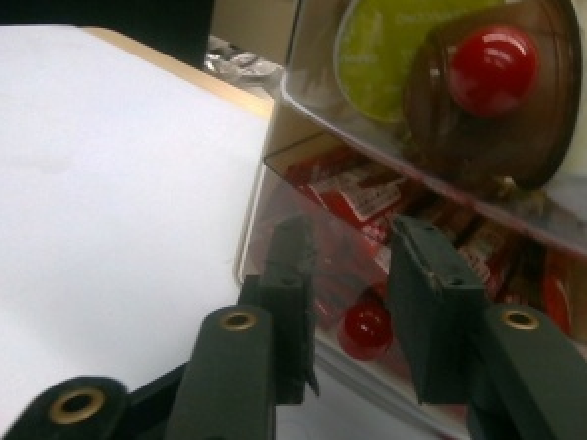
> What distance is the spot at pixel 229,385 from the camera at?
Its depth is about 5 cm.
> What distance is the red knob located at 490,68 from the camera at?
Its depth is about 8 cm.
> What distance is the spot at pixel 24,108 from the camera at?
Its depth is about 30 cm.
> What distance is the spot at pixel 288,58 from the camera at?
Its depth is about 13 cm.
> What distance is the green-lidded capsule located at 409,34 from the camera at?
Its depth is about 12 cm.
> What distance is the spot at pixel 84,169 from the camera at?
Its depth is about 26 cm.
